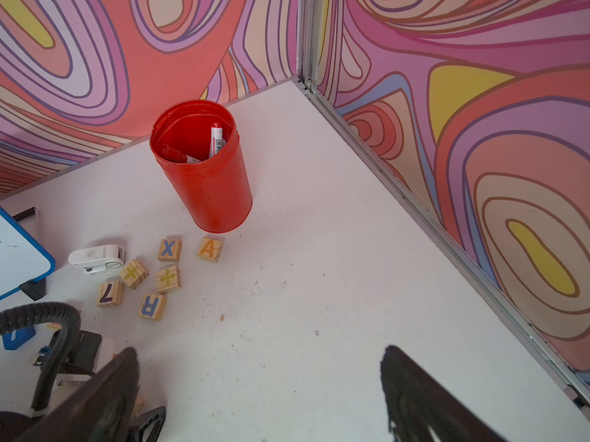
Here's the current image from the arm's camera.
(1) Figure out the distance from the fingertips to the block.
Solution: Around 29.9 centimeters
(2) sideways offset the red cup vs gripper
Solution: 7.1 centimeters to the left
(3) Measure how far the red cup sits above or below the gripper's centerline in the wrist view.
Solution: 0.6 centimeters up
